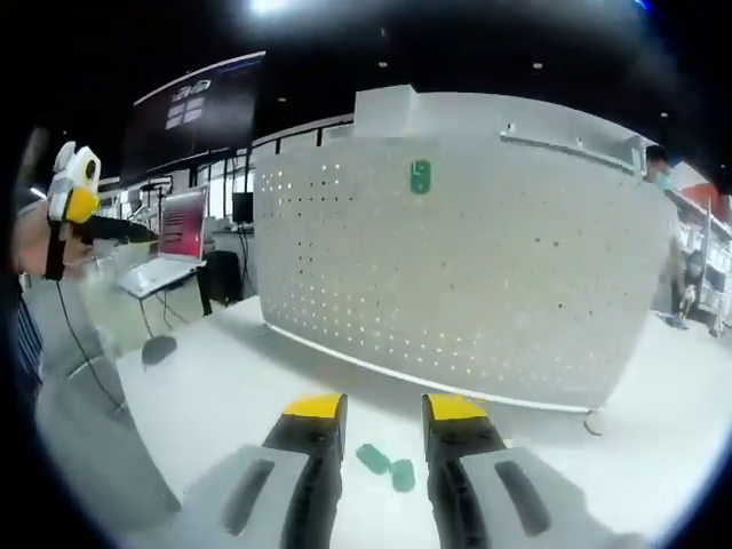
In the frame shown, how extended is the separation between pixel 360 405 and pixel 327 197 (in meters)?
0.319

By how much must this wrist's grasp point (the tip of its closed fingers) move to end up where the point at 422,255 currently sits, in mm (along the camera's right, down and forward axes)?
(44, -89, 188)

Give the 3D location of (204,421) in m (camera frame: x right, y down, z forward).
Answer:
(-0.252, 0.201, 0.232)

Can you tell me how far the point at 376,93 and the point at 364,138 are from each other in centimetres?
292.6

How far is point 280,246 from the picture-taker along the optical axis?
426 millimetres

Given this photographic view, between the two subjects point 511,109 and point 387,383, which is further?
point 511,109

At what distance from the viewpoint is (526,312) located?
274mm

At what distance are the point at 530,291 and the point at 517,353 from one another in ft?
0.309

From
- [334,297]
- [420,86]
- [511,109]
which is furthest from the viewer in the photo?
[420,86]

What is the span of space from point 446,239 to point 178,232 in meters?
0.829

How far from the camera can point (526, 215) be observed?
0.804ft

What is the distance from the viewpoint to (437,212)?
0.292m

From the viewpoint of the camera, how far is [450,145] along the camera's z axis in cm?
26.0

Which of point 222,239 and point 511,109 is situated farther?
point 222,239

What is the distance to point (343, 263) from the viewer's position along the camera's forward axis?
0.373 m

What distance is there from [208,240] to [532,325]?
389.3cm

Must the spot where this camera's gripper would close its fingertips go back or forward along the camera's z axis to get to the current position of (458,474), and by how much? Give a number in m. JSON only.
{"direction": "back", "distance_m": 0.077}

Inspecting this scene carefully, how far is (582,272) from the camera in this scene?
227 millimetres

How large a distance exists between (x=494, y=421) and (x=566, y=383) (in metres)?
0.129

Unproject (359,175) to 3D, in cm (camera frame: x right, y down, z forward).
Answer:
(-3.0, -15.0, 32.1)

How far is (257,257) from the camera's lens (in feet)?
1.532

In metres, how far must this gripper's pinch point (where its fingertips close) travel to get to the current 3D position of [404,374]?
0.277

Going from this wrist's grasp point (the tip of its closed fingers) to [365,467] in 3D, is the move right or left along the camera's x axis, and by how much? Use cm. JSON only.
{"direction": "left", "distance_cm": 2.9}

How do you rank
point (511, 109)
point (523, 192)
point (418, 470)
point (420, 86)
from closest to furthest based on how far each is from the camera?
point (418, 470) → point (523, 192) → point (511, 109) → point (420, 86)

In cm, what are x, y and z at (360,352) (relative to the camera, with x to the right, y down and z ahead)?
(-3.5, 12.5, 41.0)

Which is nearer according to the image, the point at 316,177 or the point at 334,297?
the point at 316,177

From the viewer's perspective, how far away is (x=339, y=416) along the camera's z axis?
81 millimetres
